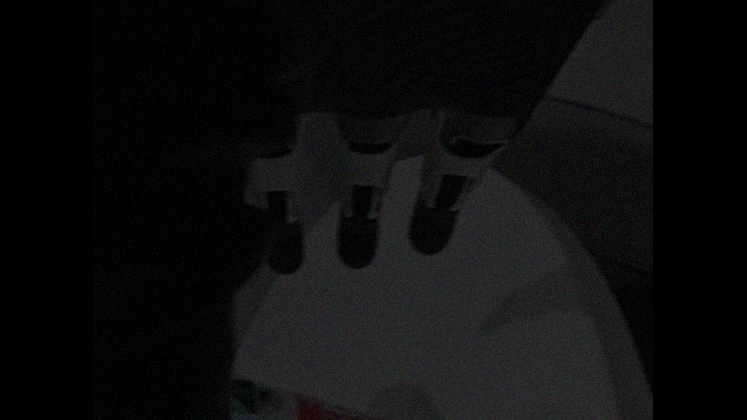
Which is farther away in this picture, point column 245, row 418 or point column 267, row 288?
Point column 267, row 288 is deeper.
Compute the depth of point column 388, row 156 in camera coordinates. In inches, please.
I'd say 5.2 inches.
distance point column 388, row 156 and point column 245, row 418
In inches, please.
It comes to 3.6 inches.
